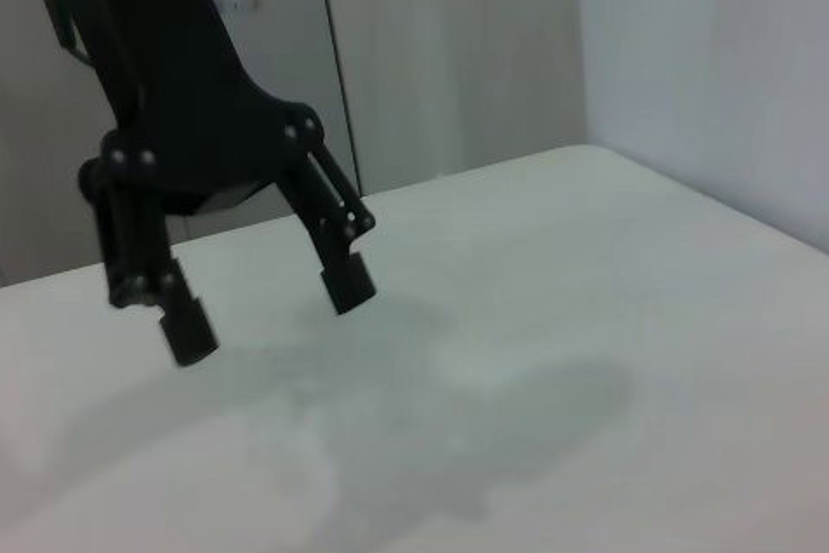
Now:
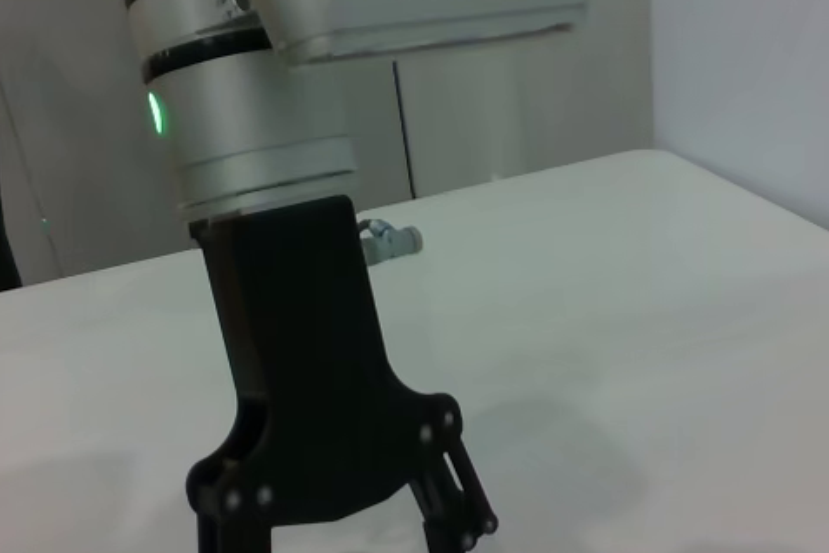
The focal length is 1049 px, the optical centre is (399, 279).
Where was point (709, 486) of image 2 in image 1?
[635, 462]
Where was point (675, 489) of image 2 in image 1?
[602, 466]
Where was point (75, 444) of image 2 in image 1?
[14, 445]
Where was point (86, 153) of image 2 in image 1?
[27, 161]
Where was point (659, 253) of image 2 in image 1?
[590, 242]
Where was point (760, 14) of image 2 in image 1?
[682, 9]
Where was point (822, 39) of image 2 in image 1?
[740, 31]
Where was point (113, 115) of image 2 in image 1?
[54, 122]
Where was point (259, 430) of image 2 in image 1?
moved
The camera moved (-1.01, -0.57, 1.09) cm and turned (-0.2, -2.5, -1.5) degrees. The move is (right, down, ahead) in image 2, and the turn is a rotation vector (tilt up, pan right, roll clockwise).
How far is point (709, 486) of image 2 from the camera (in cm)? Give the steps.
In image 1: (635, 462)
Lens distortion: small
Without the rotation = (635, 462) rotated by (0.2, 2.5, 1.5) degrees = (679, 467)
Parallax in x = 679 − 709 = -30 px
Pixels from centre = 679 − 399 = 280 px
Depth = (focal length × move right − pixels from centre × move ahead) / parallax = (1049 × (-1.01) − 280 × 1.09) / (-30) = (-1059.49 − 305.2) / (-30) = -1364.69 / (-30) = 45.5 cm
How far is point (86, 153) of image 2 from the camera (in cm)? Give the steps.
In image 1: (27, 161)
Lens distortion: small
Without the rotation = (27, 161) rotated by (0.2, 2.5, 1.5) degrees = (81, 150)
Parallax in x = 81 − 86 = -5 px, too small to triangulate
Depth by eye ≈ 176.3 cm
